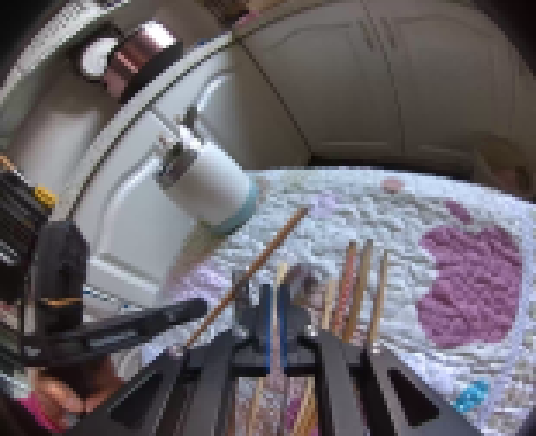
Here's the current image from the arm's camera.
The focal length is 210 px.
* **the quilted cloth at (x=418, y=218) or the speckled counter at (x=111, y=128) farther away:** The speckled counter.
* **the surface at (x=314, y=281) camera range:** 19.4 cm.
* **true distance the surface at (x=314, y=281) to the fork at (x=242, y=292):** 8.6 cm.
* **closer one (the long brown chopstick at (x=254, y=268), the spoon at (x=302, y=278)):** The spoon.
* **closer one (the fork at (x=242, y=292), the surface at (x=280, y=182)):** The fork at (x=242, y=292).
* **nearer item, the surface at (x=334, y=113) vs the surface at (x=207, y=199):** The surface at (x=207, y=199).
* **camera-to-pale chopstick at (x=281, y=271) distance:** 21.7 cm.
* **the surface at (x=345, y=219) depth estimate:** 20.6 cm.
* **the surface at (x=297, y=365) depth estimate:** 6.6 cm.
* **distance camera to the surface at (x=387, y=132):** 62.3 cm.
